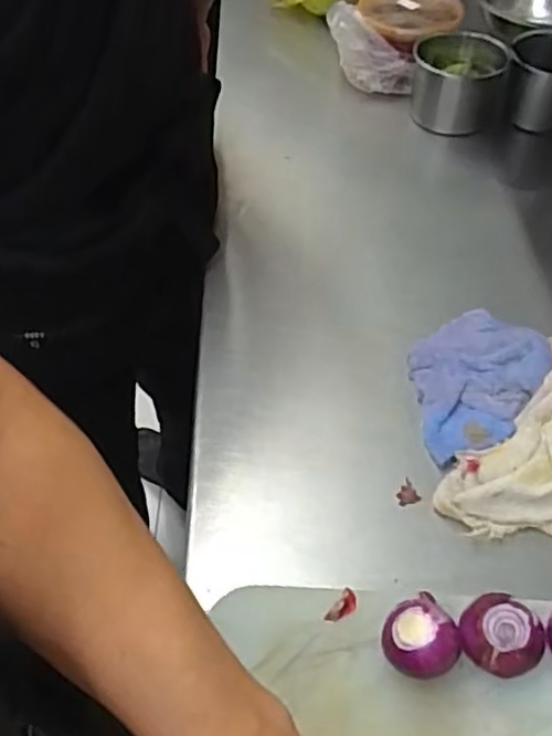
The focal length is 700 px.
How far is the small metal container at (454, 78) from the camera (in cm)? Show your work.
Edge pixels: (459, 31), (459, 137)
Actual size ≈ 14.5 cm
Apparent size = 137 - 31 = 106 px
Distance from the camera = focal length · actual size / apparent size = 700 · 14.5 / 106 = 95.8 cm
